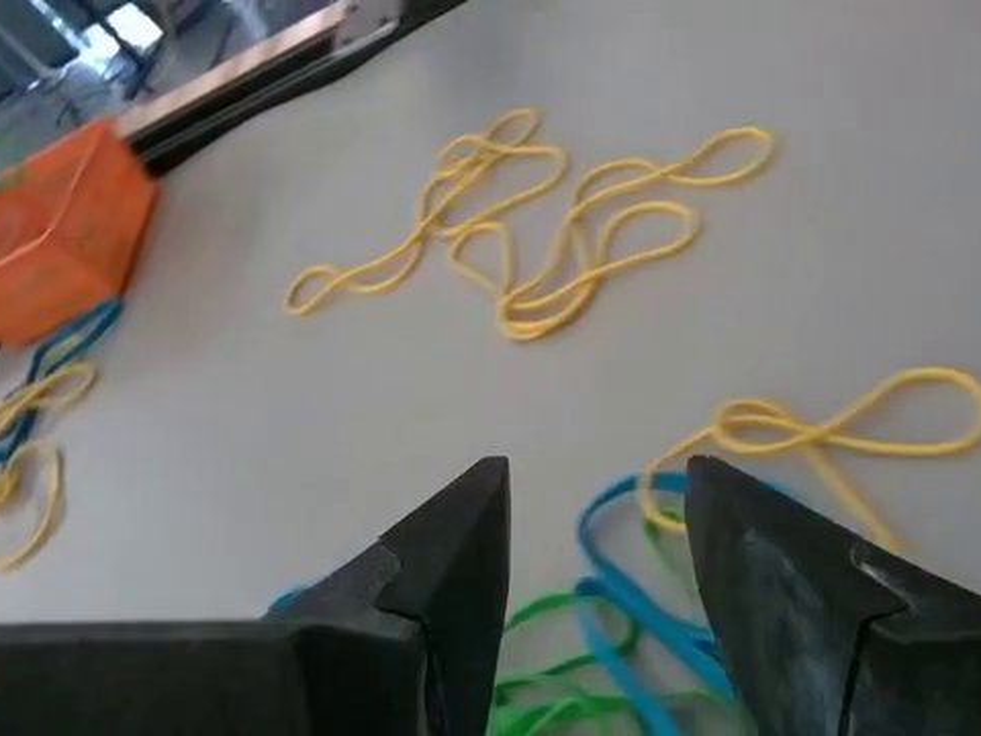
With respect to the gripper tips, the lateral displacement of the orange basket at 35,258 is 30.2cm to the left.
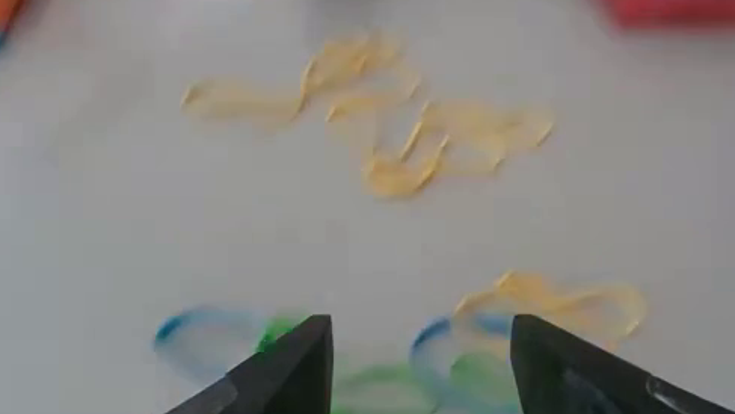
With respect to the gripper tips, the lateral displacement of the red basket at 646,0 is 19.6cm to the right.
